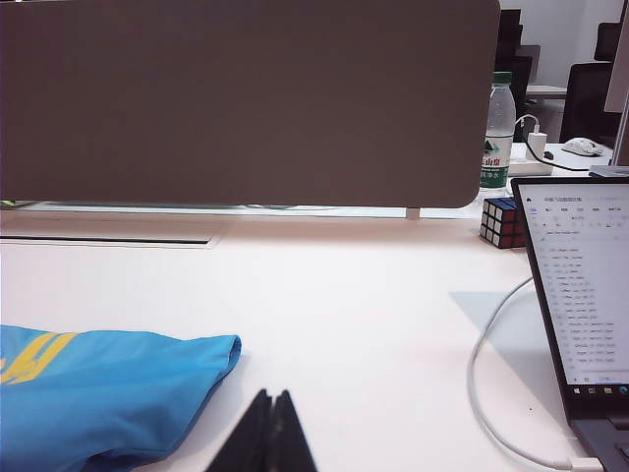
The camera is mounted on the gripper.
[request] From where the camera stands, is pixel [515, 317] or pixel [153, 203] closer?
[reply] Pixel [515, 317] is closest.
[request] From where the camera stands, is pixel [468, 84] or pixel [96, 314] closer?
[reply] Pixel [96, 314] is closest.
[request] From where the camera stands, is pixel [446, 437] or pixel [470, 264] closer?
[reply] Pixel [446, 437] is closest.
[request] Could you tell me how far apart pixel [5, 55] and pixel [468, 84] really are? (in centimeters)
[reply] Best guess: 70.5 cm.
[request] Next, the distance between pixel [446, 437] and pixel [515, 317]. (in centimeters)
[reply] Around 20.5 cm.
